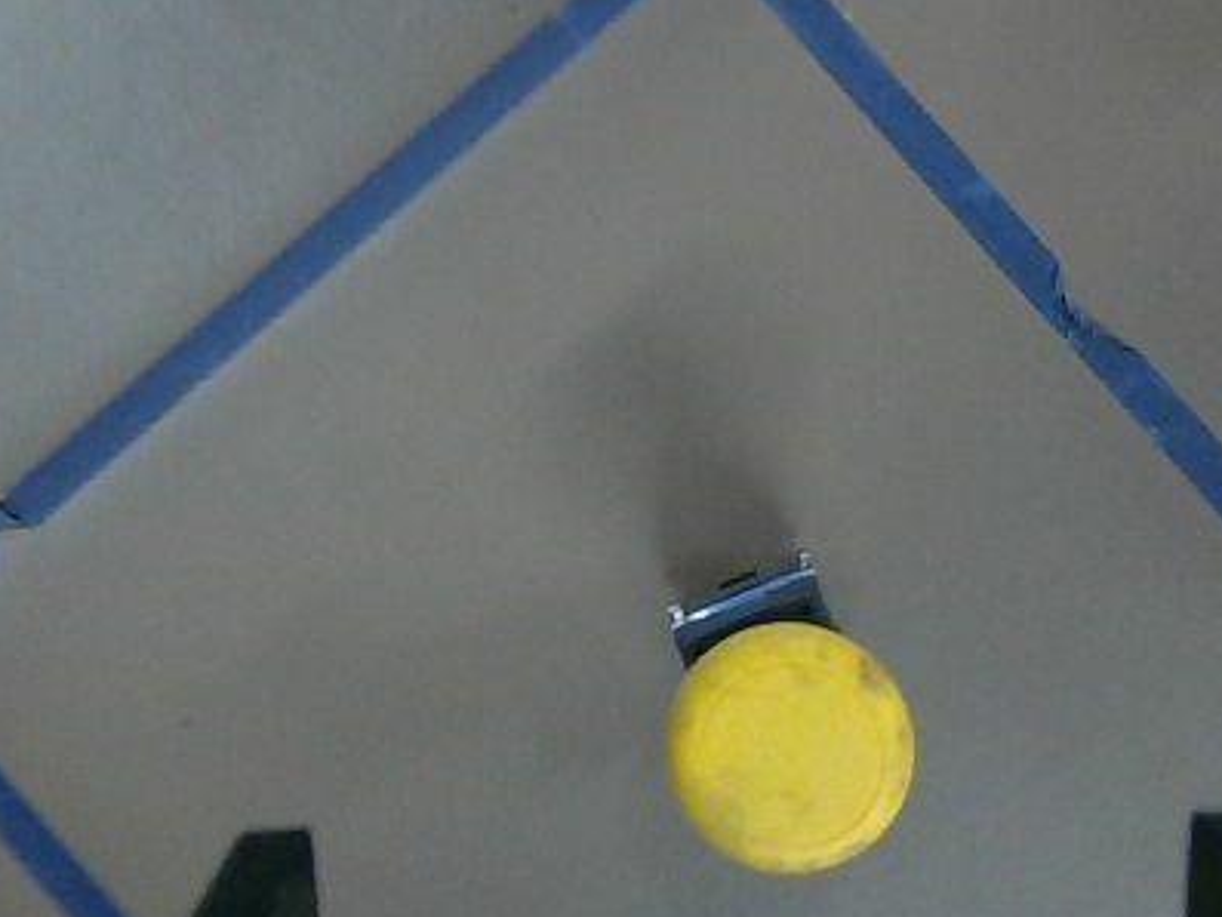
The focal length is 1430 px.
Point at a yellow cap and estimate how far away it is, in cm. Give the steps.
Position in the image: (792, 721)
Opposite edges: (791, 623), (791, 872)
Size in pixels = 872 - 623 = 249 px
True size: about 3.8 cm
Distance = focal length * true size / size in pixels = 1430 * 3.8 / 249 = 21.8 cm
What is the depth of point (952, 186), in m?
0.296
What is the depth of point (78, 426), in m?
0.306
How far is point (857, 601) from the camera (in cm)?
29.6
